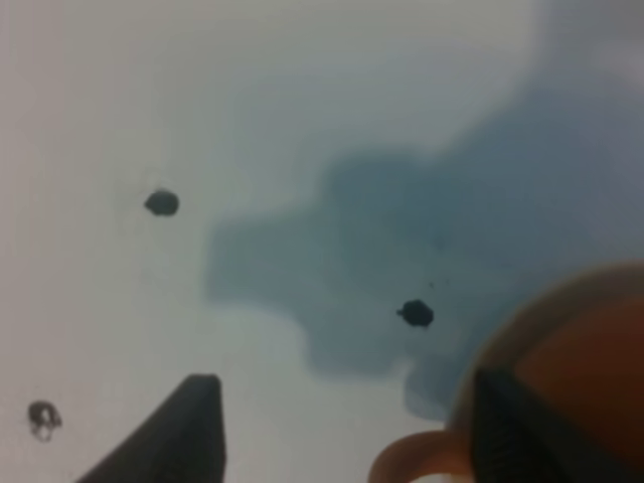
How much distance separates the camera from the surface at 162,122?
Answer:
approx. 169mm
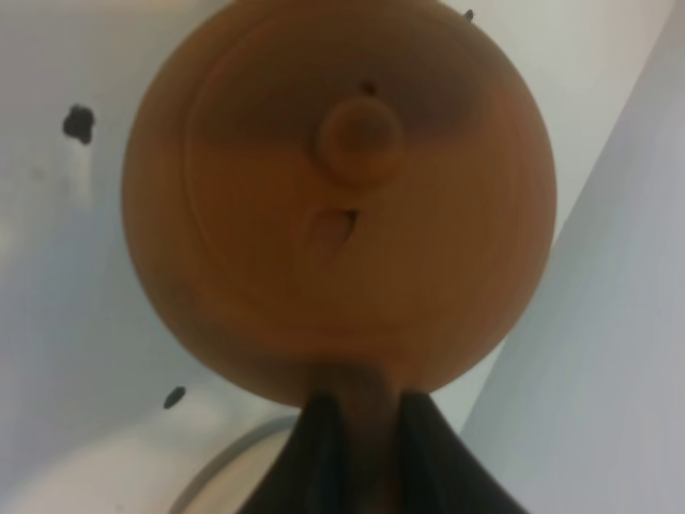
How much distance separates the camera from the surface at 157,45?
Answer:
approx. 178mm
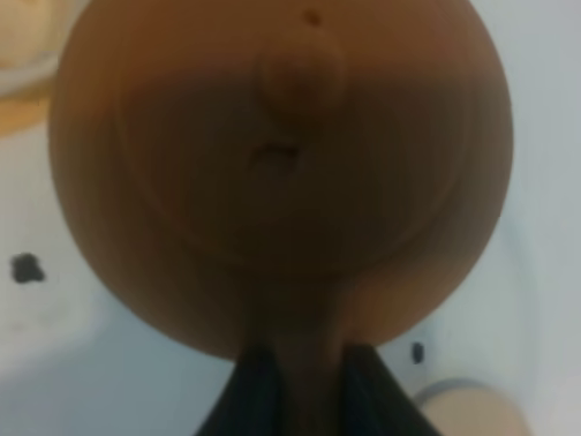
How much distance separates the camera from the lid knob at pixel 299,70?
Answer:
approx. 120mm
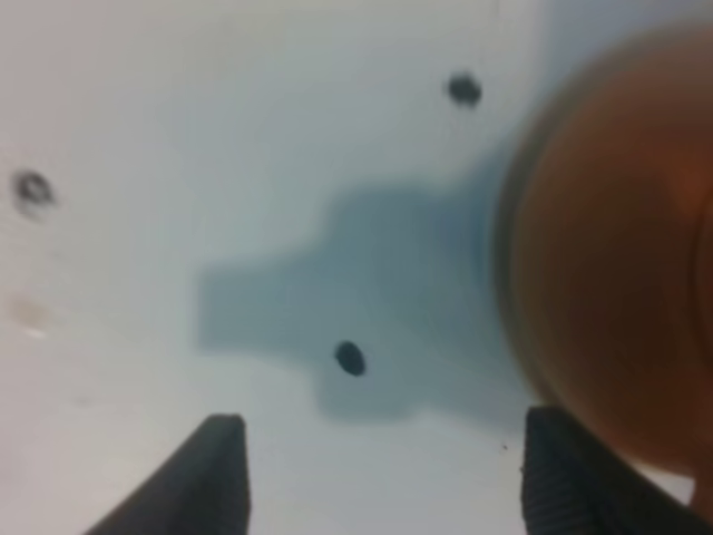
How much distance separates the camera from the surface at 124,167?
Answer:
approx. 163mm
